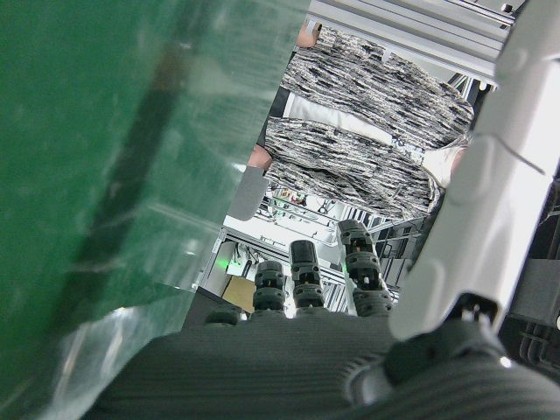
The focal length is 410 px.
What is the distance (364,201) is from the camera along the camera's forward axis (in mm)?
1371

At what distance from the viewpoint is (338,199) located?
4.513 feet

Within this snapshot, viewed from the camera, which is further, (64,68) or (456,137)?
(456,137)

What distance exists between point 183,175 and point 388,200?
4.139 ft

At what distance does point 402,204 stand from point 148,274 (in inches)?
50.61

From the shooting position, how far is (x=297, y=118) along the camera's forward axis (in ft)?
4.072

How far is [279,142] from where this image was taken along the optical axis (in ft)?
4.188

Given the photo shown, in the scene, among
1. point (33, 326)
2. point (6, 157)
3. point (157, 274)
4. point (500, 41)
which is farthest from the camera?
point (500, 41)

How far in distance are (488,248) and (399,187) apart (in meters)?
1.304

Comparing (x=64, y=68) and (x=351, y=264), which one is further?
(x=351, y=264)

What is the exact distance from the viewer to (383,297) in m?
0.200

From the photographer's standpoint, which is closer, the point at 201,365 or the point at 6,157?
the point at 6,157

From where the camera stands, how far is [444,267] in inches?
3.10

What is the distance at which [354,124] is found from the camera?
48.62 inches

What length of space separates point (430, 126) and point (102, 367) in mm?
1233

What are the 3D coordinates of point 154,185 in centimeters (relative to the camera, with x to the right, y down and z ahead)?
(-4.3, -0.9, 13.7)

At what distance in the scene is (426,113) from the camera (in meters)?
1.227

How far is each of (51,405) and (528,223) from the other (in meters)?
0.134

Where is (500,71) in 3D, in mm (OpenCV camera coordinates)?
(45, -29, 82)

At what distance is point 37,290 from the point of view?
9.0cm

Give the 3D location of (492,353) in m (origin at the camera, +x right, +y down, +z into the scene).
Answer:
(0.038, 0.025, 0.073)

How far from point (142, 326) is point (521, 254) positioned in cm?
16.2

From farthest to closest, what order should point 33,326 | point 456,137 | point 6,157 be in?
point 456,137 > point 33,326 > point 6,157
